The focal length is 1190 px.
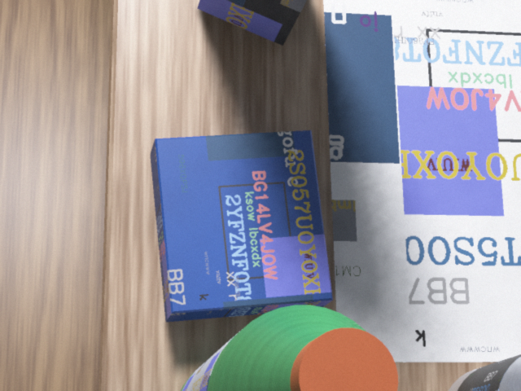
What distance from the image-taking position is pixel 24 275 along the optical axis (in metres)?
1.25

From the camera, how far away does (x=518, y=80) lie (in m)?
0.60

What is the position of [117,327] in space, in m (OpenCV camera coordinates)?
(-0.064, 0.059, 0.538)

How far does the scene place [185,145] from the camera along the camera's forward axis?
0.54 metres

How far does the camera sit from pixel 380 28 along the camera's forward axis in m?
0.60

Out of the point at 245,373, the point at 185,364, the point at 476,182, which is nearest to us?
the point at 245,373

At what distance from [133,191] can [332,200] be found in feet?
0.31

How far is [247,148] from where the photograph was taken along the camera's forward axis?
54.2 centimetres

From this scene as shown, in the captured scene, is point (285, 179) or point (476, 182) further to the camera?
point (476, 182)

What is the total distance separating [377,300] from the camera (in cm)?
56.2

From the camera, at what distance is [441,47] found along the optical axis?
1.973 feet

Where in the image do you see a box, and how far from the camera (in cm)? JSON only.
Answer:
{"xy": [238, 224], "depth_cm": 53.2}

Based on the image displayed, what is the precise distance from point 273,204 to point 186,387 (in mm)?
92

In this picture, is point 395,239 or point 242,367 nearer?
point 242,367

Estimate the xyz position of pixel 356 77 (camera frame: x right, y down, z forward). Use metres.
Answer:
(0.048, -0.058, 0.589)

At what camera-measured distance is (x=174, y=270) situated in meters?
0.52

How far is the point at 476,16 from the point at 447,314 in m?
0.15

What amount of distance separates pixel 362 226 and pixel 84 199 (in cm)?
75.5
